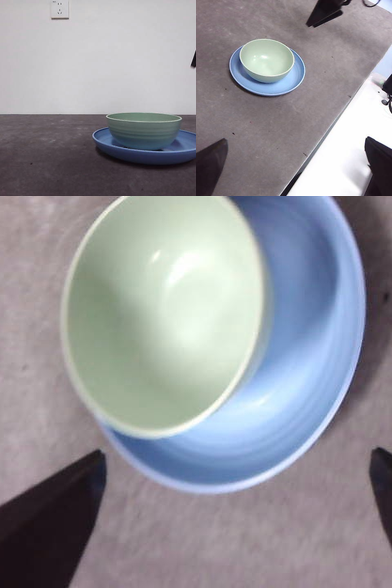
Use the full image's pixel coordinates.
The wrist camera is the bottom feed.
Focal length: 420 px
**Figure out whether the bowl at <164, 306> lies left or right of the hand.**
Left!

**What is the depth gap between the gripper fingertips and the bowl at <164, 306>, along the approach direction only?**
The bowl at <164, 306> is 7.1 in ahead.

